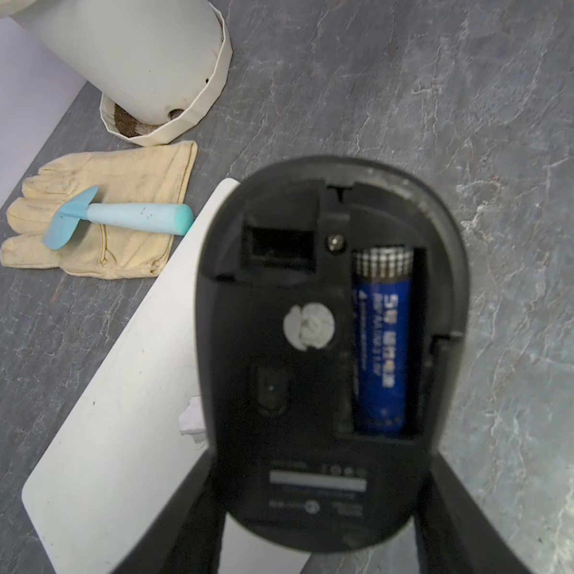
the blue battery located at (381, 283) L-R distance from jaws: Right 14 mm.
